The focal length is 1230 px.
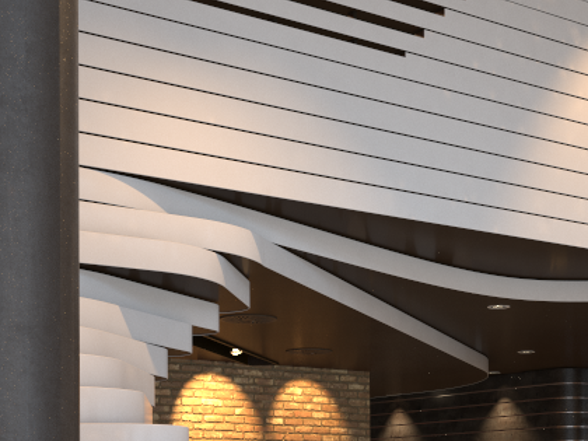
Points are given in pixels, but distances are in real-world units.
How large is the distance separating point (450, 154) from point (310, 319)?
7.18ft

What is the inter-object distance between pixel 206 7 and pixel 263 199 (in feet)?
3.65

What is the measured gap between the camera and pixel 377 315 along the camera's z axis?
390 inches

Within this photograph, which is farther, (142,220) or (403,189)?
(403,189)

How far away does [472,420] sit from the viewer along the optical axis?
16.3m

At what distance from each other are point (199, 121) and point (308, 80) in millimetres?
842

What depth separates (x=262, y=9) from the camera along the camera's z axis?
7.69m

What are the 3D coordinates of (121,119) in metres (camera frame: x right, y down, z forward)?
(-0.94, -0.53, 7.01)

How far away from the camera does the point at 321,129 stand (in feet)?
25.5

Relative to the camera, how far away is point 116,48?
708 centimetres

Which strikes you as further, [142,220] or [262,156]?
[262,156]

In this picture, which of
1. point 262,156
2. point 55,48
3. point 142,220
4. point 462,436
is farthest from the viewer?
point 462,436

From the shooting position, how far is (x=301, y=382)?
13.4 metres

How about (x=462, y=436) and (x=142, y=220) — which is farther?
(x=462, y=436)

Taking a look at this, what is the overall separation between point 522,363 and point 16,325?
12.6 meters

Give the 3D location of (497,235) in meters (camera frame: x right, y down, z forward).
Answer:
(1.39, 0.10, 8.56)

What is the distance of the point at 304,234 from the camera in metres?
8.17

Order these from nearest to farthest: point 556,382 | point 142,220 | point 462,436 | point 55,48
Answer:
point 55,48 < point 142,220 < point 556,382 < point 462,436

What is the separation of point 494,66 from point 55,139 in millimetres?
6230

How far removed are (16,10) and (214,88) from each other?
4574mm

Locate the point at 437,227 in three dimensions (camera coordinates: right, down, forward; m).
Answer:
(0.95, 0.05, 8.30)

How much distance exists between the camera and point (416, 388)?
16.0 m

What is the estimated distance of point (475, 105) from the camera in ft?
28.0
